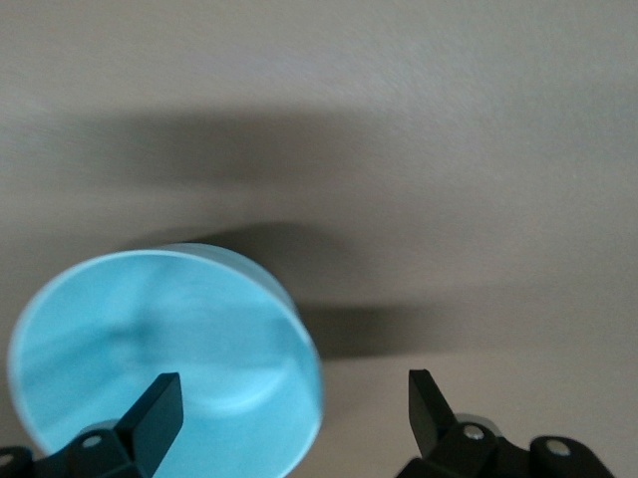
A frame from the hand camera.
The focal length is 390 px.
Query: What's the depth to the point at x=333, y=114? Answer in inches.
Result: 6.6
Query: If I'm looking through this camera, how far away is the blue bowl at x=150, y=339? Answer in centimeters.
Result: 19.7
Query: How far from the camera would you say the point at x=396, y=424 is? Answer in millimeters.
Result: 212
